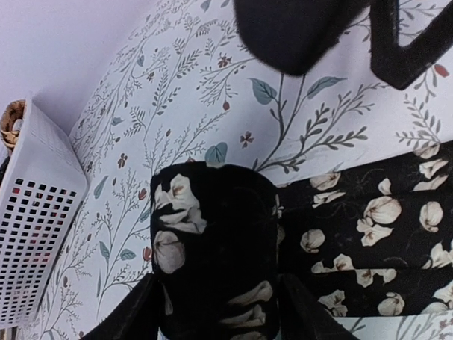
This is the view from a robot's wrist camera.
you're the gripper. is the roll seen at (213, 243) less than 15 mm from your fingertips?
No.

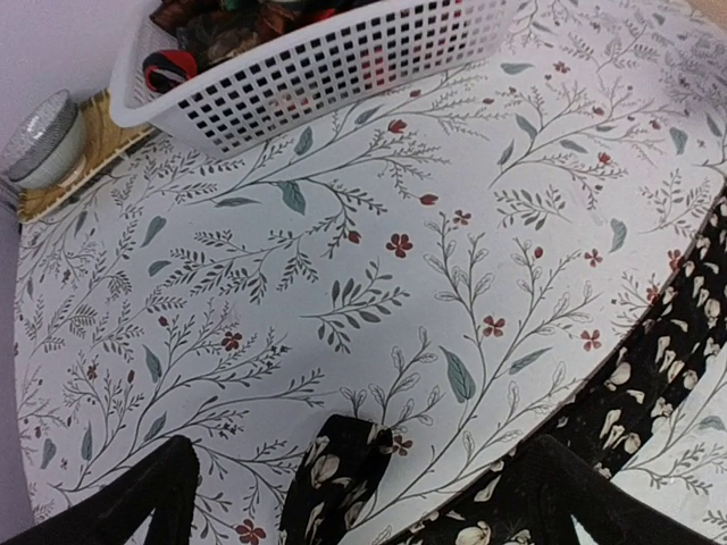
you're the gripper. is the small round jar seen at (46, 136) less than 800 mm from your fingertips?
Yes.

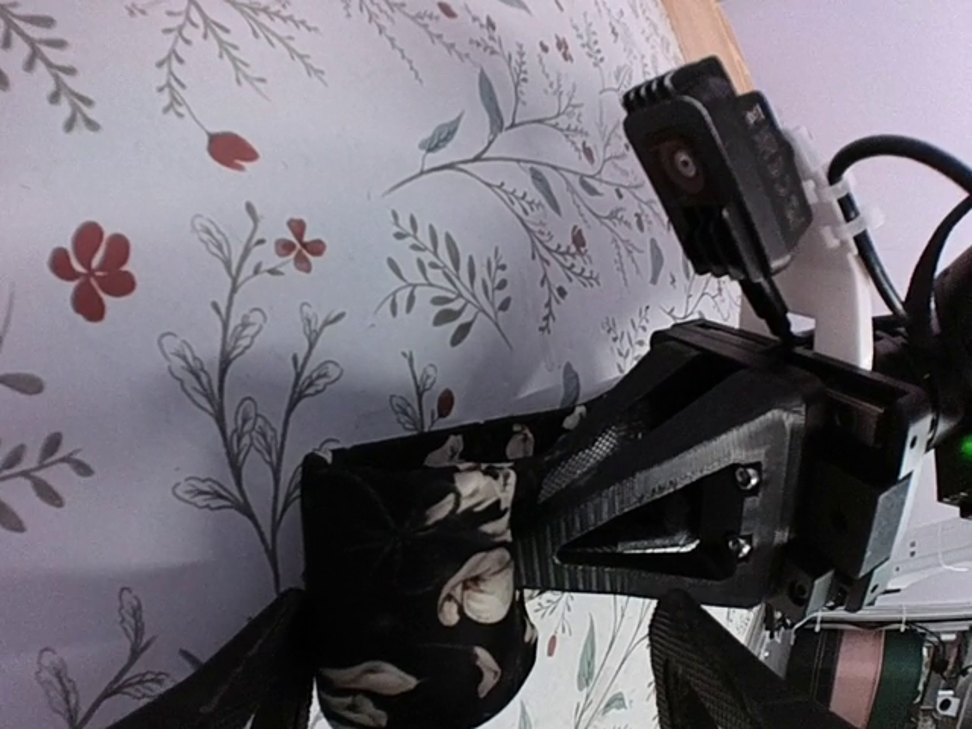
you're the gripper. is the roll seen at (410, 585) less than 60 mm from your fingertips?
Yes.

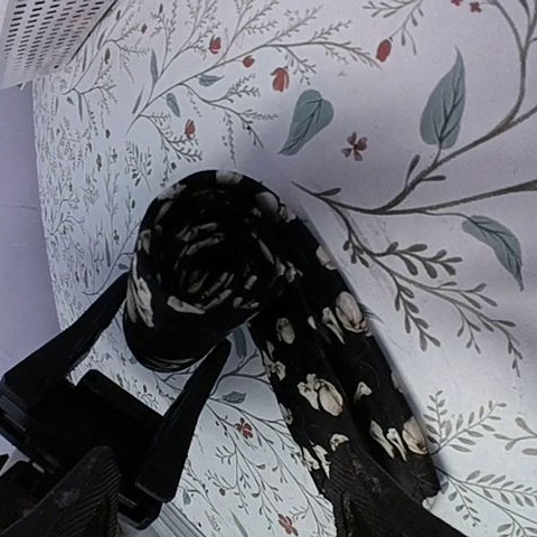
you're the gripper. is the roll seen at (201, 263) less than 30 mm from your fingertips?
No.

